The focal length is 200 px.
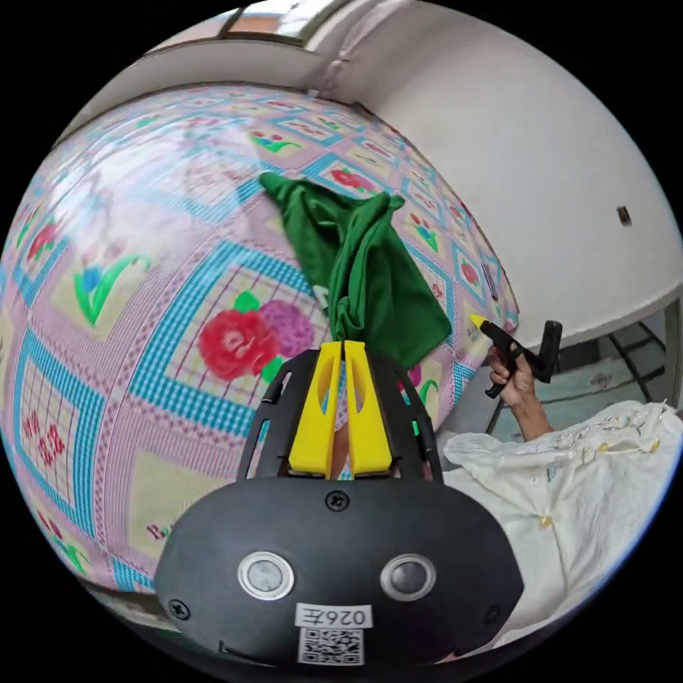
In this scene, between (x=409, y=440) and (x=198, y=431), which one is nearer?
(x=409, y=440)

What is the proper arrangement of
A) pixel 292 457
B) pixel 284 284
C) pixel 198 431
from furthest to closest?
1. pixel 284 284
2. pixel 198 431
3. pixel 292 457

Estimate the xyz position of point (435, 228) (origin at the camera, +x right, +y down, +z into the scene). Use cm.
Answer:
(28.6, -38.3, 53.3)

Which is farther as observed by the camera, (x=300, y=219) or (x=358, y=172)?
(x=358, y=172)

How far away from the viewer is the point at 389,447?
6.8 cm

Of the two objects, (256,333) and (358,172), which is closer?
(256,333)

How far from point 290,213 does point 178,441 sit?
1.053 feet

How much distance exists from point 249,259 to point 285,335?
4.38 inches

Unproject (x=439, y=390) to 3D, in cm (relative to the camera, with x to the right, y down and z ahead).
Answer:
(18.1, 8.4, 35.7)

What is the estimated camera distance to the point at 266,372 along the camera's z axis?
205mm

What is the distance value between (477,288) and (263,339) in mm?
680

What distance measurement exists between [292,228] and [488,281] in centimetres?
78.5

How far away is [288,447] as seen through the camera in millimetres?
66

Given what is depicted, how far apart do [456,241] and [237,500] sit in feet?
2.690

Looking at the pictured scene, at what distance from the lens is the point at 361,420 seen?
0.078m

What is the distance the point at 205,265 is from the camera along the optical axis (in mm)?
193

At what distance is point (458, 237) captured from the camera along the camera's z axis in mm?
627

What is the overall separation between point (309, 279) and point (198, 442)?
0.761 feet

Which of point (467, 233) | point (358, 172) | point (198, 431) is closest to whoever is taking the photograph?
point (198, 431)

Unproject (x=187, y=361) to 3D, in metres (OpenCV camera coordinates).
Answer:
(-0.163, 0.014, 0.166)

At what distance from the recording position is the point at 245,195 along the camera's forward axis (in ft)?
0.783

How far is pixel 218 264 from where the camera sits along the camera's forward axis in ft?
0.662

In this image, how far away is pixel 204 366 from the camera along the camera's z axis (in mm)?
174
